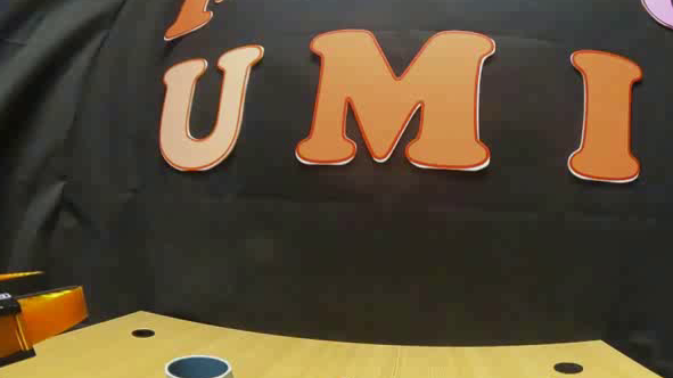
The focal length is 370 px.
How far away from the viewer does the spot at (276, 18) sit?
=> 76.3 cm.
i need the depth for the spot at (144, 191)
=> 85.5 cm.
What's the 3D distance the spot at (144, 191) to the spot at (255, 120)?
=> 38.1 cm.
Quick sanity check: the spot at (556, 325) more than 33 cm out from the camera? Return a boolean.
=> True
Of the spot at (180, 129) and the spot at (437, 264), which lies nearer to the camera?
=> The spot at (437, 264).
